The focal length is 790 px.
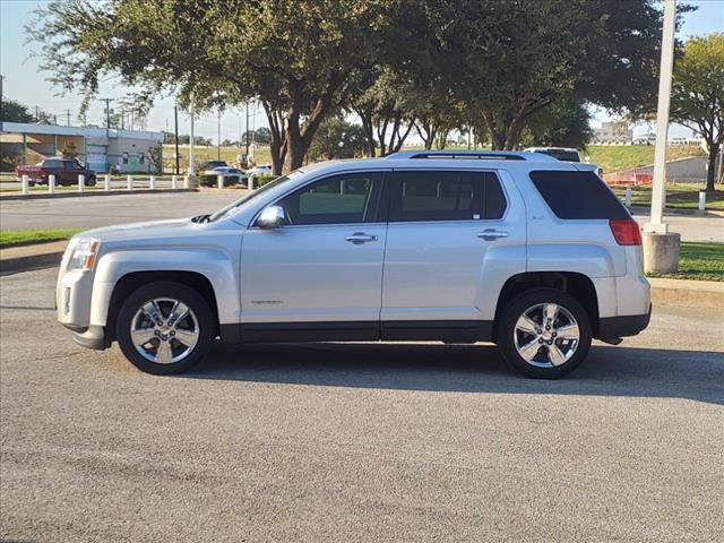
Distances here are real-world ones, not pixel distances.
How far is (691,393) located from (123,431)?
431cm

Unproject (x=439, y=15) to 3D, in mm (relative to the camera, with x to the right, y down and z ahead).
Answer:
(1541, -5096, 15656)

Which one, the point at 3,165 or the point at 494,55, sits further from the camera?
the point at 3,165

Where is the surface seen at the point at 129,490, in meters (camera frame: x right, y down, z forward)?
(-1.24, 1.17, 4.21)

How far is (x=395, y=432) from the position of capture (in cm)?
515

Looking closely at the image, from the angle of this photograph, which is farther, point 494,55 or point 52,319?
point 494,55

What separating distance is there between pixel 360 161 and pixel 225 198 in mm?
29292

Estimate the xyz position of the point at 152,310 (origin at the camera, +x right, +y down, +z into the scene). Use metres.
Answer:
(-1.71, 0.32, 6.41)

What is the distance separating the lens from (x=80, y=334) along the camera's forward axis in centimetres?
646

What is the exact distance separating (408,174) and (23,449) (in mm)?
3598

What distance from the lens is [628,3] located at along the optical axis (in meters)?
33.6

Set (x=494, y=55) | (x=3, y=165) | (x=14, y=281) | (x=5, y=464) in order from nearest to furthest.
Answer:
(x=5, y=464) < (x=14, y=281) < (x=494, y=55) < (x=3, y=165)

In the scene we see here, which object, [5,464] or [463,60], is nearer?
[5,464]

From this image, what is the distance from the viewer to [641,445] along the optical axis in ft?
16.4

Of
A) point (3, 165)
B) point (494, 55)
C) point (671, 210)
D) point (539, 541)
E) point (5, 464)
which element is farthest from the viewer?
point (3, 165)

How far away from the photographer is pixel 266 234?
6.39 m

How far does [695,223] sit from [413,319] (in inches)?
830

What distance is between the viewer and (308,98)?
22.8m

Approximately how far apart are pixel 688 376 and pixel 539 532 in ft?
11.8

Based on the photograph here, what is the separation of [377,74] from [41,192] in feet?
55.2

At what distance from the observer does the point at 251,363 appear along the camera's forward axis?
6.98 metres

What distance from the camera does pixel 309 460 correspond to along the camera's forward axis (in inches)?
183

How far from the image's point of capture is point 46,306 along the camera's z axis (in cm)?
951
